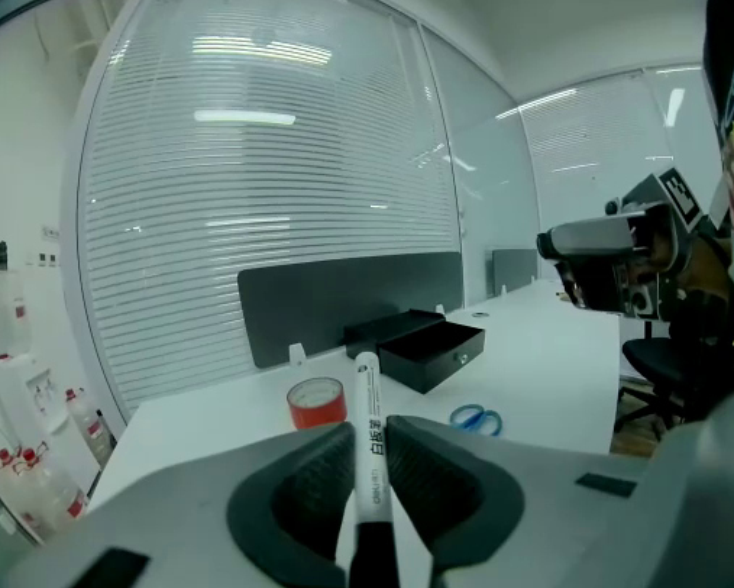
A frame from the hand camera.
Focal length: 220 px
Question: Distance from the dark partition at <343, 297> to pixel <248, 231>?
A) 28.7 centimetres
B) 60.8 centimetres
Answer: A

Question: Quick check: how far is pixel <462, 133> from pixel <271, 458>?
A) 39.4 centimetres
B) 233.7 centimetres
C) 129.1 centimetres
D) 71.4 centimetres
Answer: C

Question: Judging from the image, how far is pixel <219, 184> from pixel <165, 299>?
A) 28.2 centimetres
B) 13.9 centimetres
Answer: A

Question: So how far is pixel <495, 273> from pixel <210, 155>?
A) 349.6 centimetres
B) 205.7 centimetres
C) 594.1 centimetres
D) 121.0 centimetres
Answer: D

Question: How far into the scene is pixel <210, 155>, counting from the camera?
A) 61.8 centimetres
B) 40.5 centimetres
Answer: B

Question: is the dark partition at <343, 297> closer than 30 centimetres to the camera
A) Yes
B) No
Answer: B

Question: Find the depth of pixel <462, 133>.
A) 165.7 centimetres
B) 305.4 centimetres
C) 89.9 centimetres
D) 562.7 centimetres
Answer: C

